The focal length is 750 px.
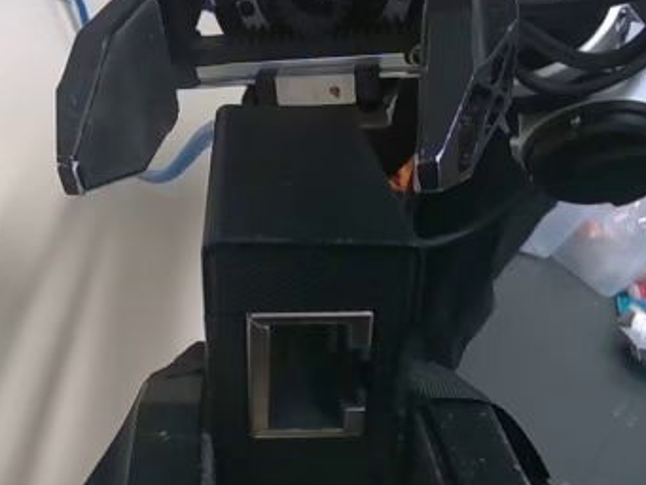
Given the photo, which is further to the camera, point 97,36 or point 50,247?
point 50,247

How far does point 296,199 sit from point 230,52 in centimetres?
10.0

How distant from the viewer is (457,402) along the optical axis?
79mm

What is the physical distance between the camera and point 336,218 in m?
0.077

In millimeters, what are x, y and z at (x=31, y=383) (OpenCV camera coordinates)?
(-89, 43, 217)

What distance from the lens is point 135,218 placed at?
312 millimetres

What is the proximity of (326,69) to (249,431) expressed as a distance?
116mm

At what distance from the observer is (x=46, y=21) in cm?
43.6

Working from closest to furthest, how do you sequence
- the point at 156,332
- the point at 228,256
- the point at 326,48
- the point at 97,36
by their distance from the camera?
the point at 228,256 → the point at 97,36 → the point at 326,48 → the point at 156,332

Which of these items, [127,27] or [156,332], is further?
[156,332]

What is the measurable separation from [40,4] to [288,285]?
0.445 m

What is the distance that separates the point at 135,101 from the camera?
0.473ft

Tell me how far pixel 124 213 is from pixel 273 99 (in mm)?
152

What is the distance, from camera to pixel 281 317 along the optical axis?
2.86 inches

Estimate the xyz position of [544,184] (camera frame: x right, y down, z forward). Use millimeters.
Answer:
(88, -23, 317)

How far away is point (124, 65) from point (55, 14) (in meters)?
0.358

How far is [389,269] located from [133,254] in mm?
235

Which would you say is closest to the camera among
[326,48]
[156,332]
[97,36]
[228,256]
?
[228,256]

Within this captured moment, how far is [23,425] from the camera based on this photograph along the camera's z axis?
20.3 cm

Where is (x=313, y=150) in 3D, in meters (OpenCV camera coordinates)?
(-0.001, -0.011, 0.095)

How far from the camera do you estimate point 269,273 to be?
0.236ft

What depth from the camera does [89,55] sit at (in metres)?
0.130

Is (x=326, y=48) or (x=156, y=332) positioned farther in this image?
(x=156, y=332)
